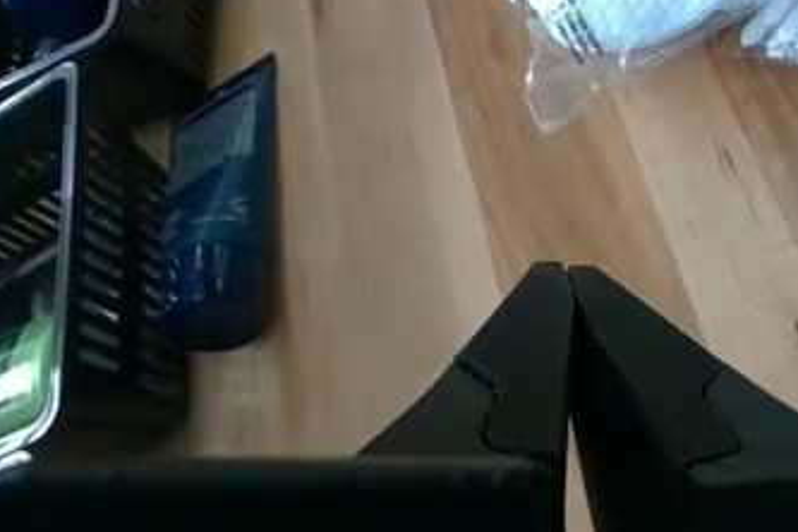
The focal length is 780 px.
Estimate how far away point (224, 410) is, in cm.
22.3
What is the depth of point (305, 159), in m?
0.248
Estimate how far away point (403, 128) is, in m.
0.235
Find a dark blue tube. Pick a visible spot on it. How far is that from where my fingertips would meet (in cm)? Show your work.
Where the fingertips would meet: pixel (569, 315), depth ≈ 11.0 cm
Dark blue tube: pixel (221, 192), depth ≈ 23.0 cm
Ahead = object depth - fingertip depth = 23.0 - 11.0 = 12.0 cm
Right of the fingertips ≈ -9.2 cm
Down from the fingertips ≈ -1.5 cm
Distance = √(ahead² + right² + down²) = √(12.0² + (-9.2)² + (-1.5)²) = 15.2 cm
